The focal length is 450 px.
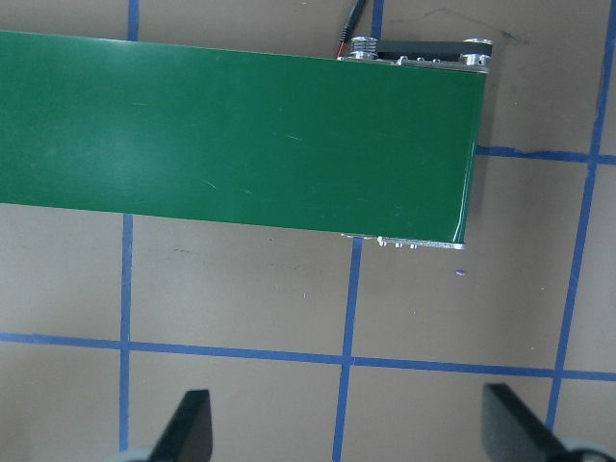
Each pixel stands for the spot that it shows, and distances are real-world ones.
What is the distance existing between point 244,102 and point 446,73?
6.92 inches

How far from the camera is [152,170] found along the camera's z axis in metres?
0.393

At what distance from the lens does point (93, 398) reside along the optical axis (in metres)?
0.500

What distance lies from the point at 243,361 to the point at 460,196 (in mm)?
290

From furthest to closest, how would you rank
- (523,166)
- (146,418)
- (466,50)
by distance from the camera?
1. (146,418)
2. (523,166)
3. (466,50)

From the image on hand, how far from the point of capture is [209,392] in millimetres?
499

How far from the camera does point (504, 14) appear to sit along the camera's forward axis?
444mm

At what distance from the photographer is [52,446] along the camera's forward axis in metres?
0.508

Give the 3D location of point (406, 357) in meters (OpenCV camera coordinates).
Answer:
(0.105, 0.142, 0.495)

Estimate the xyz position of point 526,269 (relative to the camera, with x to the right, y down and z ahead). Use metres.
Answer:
(0.232, 0.043, 0.482)

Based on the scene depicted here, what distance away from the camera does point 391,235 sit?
399 mm

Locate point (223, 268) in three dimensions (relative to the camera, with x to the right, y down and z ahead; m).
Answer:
(-0.095, 0.040, 0.479)

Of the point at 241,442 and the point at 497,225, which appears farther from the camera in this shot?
the point at 241,442

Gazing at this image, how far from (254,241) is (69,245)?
0.197 metres

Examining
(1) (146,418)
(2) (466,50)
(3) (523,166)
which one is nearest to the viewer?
(2) (466,50)

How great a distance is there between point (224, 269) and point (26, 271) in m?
0.214

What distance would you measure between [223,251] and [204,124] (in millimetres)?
144

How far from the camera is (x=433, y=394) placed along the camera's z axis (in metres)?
0.502

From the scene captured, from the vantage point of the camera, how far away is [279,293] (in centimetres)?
48.3

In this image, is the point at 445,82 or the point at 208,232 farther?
the point at 208,232

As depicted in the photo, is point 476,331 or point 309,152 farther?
point 476,331

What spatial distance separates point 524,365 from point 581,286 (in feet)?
0.353

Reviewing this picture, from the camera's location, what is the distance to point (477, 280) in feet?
1.585
